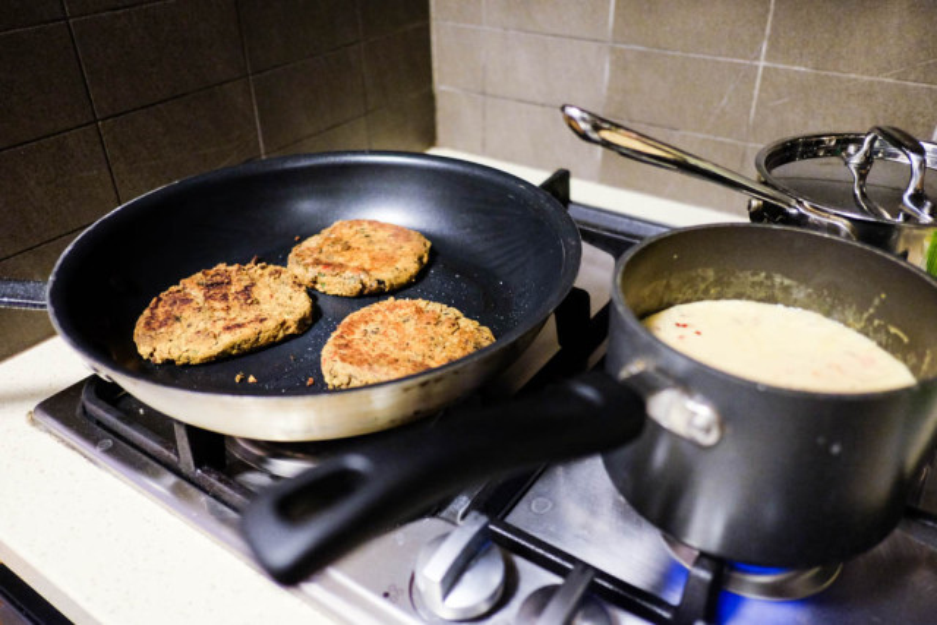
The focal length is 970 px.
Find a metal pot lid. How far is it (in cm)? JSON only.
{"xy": [857, 173], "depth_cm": 76.4}
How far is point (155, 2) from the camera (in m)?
0.900
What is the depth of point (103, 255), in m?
0.778
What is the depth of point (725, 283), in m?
0.634
